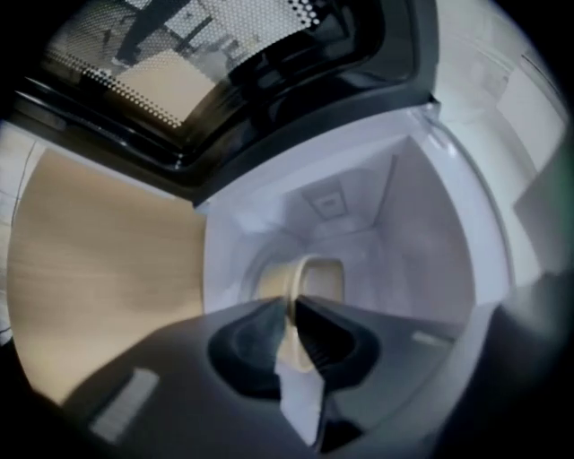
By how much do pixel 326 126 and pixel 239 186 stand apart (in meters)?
0.089

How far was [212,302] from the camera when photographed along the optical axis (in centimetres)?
11.3

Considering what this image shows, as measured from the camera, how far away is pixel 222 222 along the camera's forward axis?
0.443ft

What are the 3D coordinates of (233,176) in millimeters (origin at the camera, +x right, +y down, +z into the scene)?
(-49, -48, 113)

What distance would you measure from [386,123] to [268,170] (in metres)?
0.095

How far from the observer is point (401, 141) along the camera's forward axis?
0.216 feet

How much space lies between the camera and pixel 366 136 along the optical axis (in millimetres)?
75

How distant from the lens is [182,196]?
0.395 ft

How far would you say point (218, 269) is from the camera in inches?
4.72

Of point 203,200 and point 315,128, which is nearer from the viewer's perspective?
point 315,128

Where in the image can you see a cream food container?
[322,281]

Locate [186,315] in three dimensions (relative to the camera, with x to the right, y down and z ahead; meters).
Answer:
(-0.106, 0.089, 0.107)

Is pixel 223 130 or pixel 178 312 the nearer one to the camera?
pixel 223 130

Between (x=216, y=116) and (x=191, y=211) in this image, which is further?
(x=191, y=211)

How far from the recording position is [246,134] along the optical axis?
8.0cm

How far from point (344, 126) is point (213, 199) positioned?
14.1 centimetres

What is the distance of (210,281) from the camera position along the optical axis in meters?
0.120

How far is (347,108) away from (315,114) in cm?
2.2
